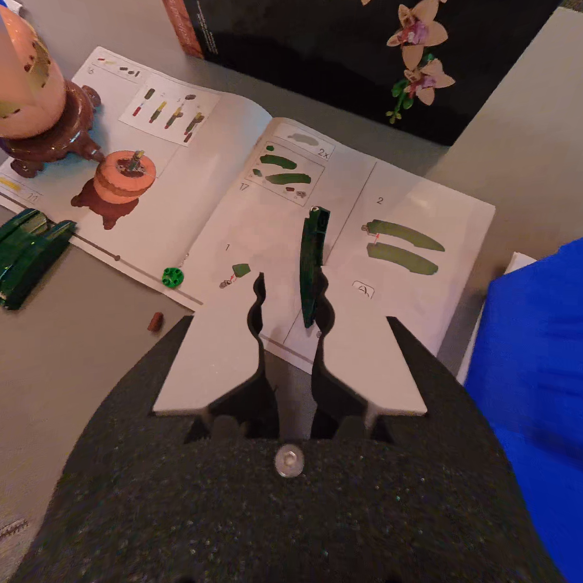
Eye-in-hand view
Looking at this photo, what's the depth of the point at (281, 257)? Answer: Approximately 18.8 centimeters
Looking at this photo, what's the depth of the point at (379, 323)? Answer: Approximately 8.9 centimeters
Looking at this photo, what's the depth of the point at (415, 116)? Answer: Approximately 18.7 centimeters
